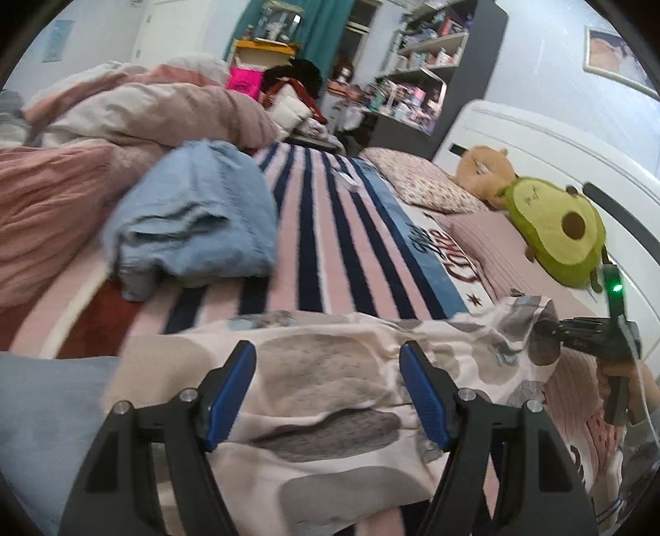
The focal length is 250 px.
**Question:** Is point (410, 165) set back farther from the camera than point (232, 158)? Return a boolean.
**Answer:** True

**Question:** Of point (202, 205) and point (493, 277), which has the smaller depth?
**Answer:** point (202, 205)

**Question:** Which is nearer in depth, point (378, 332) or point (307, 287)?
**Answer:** point (378, 332)

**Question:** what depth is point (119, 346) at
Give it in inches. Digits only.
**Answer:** 6.7

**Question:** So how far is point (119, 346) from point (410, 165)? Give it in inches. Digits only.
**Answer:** 47.8

